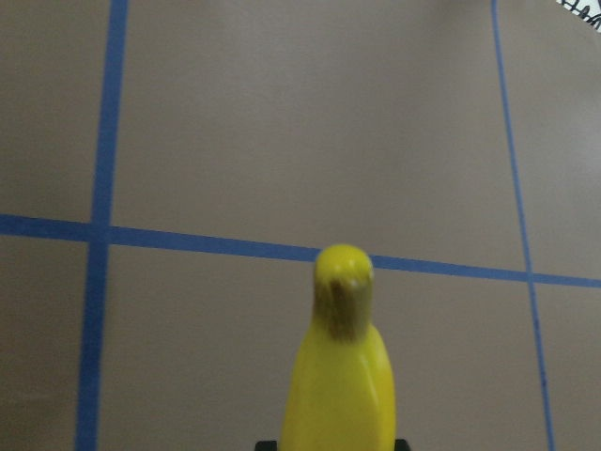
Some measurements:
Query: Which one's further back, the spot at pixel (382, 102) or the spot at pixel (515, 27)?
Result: Probably the spot at pixel (515, 27).
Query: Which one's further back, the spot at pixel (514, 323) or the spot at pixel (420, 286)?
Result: Probably the spot at pixel (514, 323).
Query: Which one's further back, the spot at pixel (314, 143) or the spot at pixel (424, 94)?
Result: Probably the spot at pixel (424, 94).
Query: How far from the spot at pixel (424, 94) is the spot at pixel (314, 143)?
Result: Estimated: 14.6 cm.
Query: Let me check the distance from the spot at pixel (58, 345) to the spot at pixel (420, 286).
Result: It comes to 25.9 cm.
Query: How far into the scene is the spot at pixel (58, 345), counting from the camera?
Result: I'd estimate 21.4 cm.
